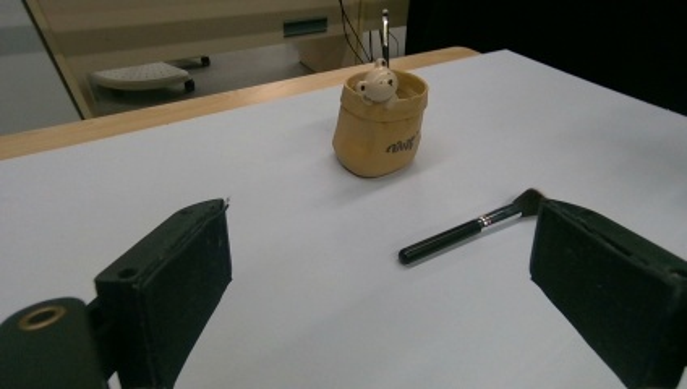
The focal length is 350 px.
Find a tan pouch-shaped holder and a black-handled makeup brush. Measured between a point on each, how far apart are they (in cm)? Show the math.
Tan pouch-shaped holder: at (375, 141), depth ≈ 30.7 cm
Black-handled makeup brush: at (524, 206), depth ≈ 29.5 cm
Difference in the image plane ≈ 13.7 cm
Depth difference = 30.7 - 29.5 = 1.2 cm
Straight-line distance = sqrt(difference in the image plane^2 + depth difference^2) = sqrt(13.7^2 + 1.2^2) = 13.8 cm
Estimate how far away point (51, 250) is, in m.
0.25
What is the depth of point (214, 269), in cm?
8.5
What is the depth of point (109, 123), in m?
0.42
